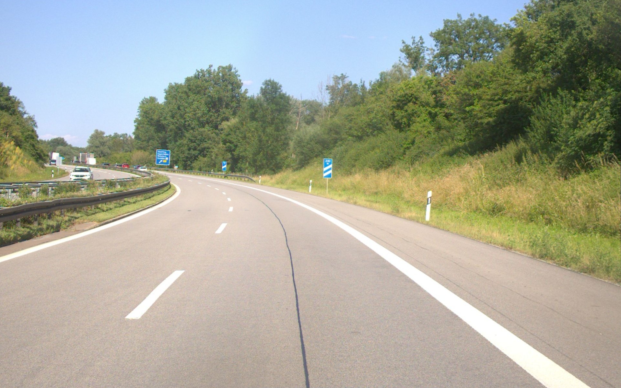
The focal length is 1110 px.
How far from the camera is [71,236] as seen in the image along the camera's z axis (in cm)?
2761

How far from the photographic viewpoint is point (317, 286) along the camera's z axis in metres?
15.3

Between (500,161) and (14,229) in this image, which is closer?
(14,229)

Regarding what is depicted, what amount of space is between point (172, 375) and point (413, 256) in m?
12.4

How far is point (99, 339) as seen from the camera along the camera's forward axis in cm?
1051

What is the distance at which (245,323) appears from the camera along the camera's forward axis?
1148cm

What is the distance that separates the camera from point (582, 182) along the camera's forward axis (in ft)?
117

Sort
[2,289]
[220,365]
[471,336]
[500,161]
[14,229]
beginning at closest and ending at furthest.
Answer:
[220,365], [471,336], [2,289], [14,229], [500,161]

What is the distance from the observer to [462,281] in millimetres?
16020

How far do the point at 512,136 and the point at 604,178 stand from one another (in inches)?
945

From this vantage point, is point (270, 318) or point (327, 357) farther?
point (270, 318)

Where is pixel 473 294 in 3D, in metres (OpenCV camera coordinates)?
(2.09, 1.29, 14.29)

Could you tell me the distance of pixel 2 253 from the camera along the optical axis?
2181cm

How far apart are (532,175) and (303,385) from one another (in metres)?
36.6

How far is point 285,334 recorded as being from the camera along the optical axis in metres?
10.7

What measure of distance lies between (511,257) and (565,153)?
26799mm

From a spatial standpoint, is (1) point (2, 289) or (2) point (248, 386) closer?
(2) point (248, 386)

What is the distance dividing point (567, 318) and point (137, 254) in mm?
11150

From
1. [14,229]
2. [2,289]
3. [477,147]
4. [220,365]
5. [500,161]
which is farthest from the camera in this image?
[477,147]

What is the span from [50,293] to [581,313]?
6.84 m

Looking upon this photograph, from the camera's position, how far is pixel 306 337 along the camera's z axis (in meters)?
10.5

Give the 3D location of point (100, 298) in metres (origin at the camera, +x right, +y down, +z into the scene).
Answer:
(-2.63, 1.30, 13.95)

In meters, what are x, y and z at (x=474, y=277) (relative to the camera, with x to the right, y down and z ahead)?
(2.47, 1.25, 16.72)
